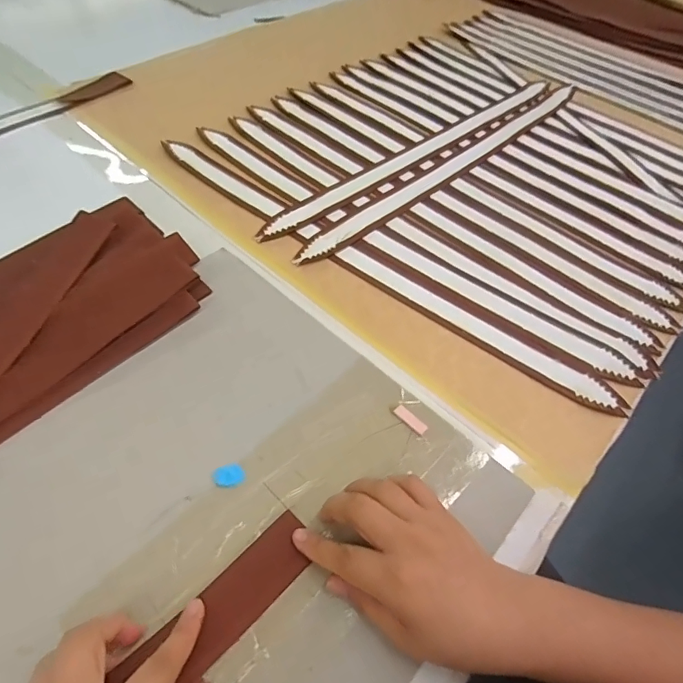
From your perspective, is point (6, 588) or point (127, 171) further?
point (127, 171)

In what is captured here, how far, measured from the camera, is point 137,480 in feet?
1.12

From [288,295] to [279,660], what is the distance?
0.963 feet

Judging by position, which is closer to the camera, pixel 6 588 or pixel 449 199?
pixel 6 588

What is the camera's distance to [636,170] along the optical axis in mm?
612

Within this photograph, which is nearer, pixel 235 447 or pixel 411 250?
pixel 235 447

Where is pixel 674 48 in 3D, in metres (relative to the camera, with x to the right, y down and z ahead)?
(0.597, -0.525, 0.838)

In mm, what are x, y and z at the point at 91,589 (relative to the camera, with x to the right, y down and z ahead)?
(-158, 157, 296)

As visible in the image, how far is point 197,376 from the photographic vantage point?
1.306ft

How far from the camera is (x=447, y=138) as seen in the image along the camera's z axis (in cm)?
63.2

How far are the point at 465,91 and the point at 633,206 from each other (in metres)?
0.32

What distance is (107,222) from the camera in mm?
457

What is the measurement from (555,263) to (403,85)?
40.3 cm

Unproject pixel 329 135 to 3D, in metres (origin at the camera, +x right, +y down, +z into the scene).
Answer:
(-0.016, -0.270, 0.613)

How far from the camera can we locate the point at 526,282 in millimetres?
479

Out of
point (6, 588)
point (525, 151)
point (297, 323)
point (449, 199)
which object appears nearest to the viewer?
point (6, 588)

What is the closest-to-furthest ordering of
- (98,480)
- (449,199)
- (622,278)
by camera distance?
1. (98,480)
2. (622,278)
3. (449,199)

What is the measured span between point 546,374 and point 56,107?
671 mm

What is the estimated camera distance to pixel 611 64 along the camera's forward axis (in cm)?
82.8

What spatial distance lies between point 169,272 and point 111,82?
41.2 cm

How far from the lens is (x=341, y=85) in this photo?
2.306 ft

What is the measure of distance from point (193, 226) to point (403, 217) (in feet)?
0.76

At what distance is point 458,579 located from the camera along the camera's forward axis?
271mm
